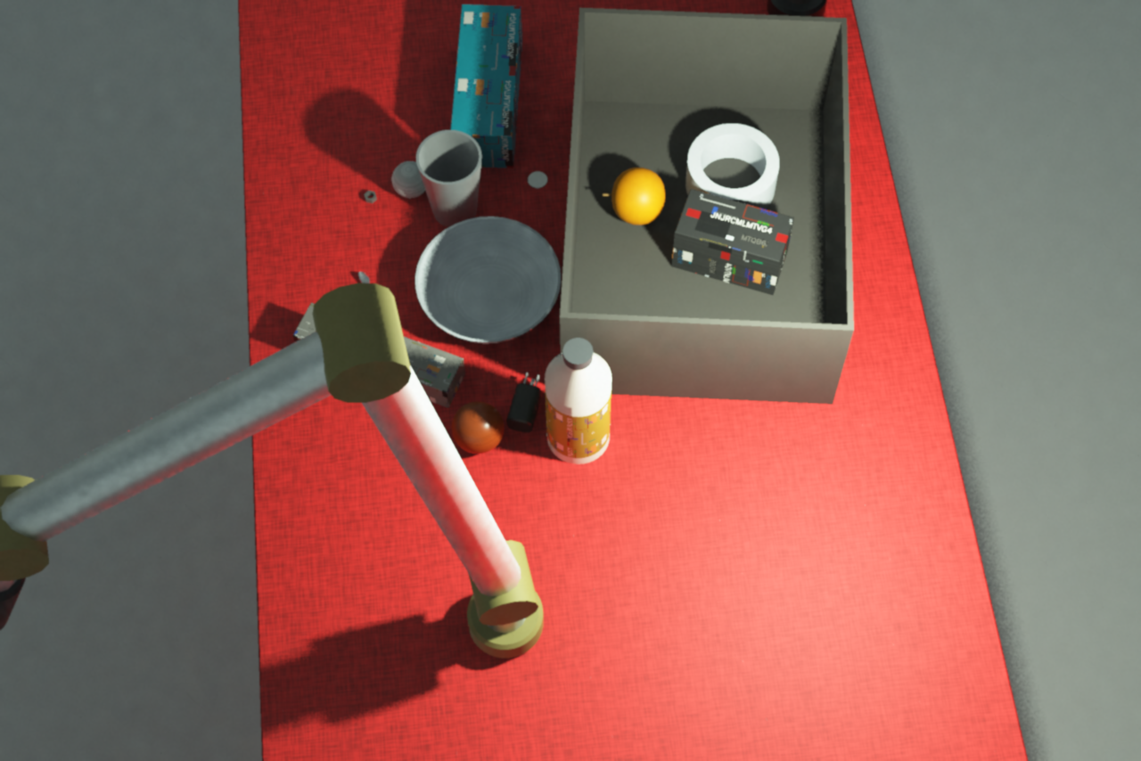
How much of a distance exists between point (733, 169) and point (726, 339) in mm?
332

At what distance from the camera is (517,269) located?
2.036 meters

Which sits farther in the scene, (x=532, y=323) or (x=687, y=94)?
(x=687, y=94)

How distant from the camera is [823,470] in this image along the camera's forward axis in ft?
6.316

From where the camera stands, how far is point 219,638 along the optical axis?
8.946 feet

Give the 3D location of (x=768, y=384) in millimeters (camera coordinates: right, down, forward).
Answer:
(215, 4, 1926)

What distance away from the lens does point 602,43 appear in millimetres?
2045

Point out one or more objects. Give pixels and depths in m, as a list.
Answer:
- cup [448,167]: 2.049 m
- ball [478,427]: 1.891 m

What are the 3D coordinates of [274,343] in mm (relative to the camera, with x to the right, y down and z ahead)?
(-334, -42, 2000)

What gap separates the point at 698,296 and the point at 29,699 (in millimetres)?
1303

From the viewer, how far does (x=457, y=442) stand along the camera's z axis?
6.260ft

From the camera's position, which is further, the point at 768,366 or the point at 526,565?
the point at 768,366

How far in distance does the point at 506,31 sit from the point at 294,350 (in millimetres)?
947

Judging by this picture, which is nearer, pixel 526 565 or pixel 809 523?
pixel 526 565

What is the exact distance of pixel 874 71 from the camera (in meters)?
3.210

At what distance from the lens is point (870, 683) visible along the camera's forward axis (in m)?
1.815

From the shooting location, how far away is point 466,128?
2052 mm

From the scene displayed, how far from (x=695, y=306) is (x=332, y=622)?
1.774 ft
